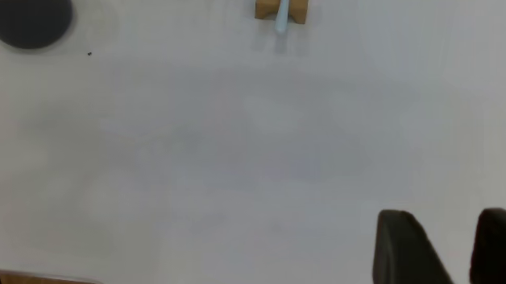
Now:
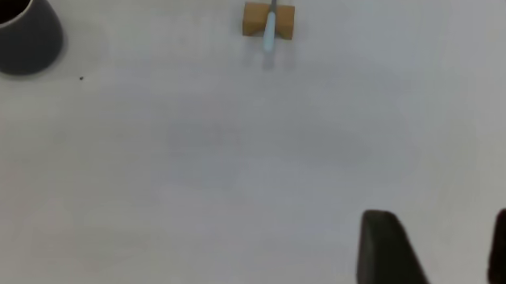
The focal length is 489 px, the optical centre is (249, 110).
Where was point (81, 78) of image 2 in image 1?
[89, 53]
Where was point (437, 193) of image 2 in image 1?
[450, 183]
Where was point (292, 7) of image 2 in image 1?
out of view
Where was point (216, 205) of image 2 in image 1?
[221, 186]
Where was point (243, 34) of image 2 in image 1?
[256, 17]
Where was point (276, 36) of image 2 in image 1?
[289, 20]
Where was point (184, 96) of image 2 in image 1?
[193, 76]
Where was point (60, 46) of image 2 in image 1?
[70, 21]
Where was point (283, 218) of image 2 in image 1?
[289, 202]
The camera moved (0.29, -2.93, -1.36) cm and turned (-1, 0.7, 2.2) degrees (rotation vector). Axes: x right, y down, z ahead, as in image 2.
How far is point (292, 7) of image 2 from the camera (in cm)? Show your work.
Match in image 1: out of view, so can't triangulate
Estimated depth ≈ 58.3 cm
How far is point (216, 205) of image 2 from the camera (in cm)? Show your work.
Match in image 1: (221, 186)
Lens distortion: small
Corrected for the turn = (221, 186) rotated by (1, -0.7, -2.2) degrees = (218, 178)
Parallax in y = 178 - 205 = -27 px
Pixels from centre = 178 - 110 = 68 px
Depth = (focal length · move down - pixels from centre · move ahead) / parallax = (489 · (-2.93) - 68 · (-1.36)) / (-27) = (-1432.77 - (-92.48)) / (-27) = -1340.29 / (-27) = 49.6 cm
